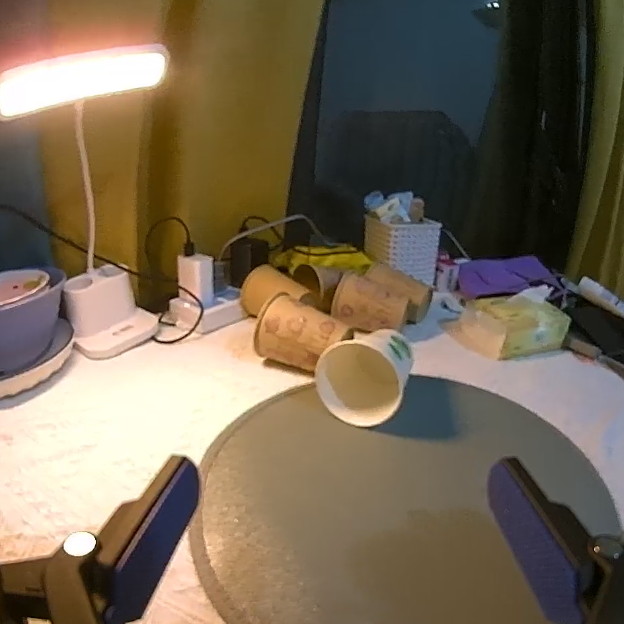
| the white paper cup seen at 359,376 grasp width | 7.8 centimetres |
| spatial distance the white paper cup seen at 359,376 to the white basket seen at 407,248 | 33.9 centimetres |
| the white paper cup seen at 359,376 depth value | 33.0 centimetres |
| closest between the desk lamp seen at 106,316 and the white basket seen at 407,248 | the desk lamp |
